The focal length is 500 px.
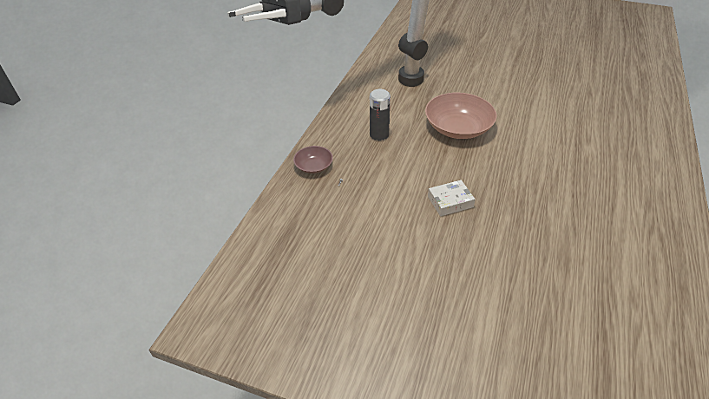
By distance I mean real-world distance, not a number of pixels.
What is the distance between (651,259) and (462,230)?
0.397m

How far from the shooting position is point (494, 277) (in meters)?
1.027

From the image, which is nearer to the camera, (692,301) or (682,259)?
(692,301)

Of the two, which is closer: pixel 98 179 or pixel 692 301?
pixel 692 301

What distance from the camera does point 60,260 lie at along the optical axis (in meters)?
2.041

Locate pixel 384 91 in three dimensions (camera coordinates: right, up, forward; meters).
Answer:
(0.076, 0.276, 1.274)

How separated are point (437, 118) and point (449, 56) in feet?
1.199

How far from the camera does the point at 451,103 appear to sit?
55.77 inches

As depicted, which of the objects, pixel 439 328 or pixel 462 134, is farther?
pixel 462 134

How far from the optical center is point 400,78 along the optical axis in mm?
1527

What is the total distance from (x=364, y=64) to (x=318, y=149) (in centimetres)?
46.9

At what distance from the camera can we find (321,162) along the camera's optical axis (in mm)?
1283

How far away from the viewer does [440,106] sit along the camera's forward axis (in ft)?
4.619

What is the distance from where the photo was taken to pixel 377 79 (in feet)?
5.121

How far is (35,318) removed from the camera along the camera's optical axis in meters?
1.855

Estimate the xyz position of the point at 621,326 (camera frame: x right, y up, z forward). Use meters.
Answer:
(0.506, -0.240, 0.940)

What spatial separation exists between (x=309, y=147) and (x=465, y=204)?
0.425m
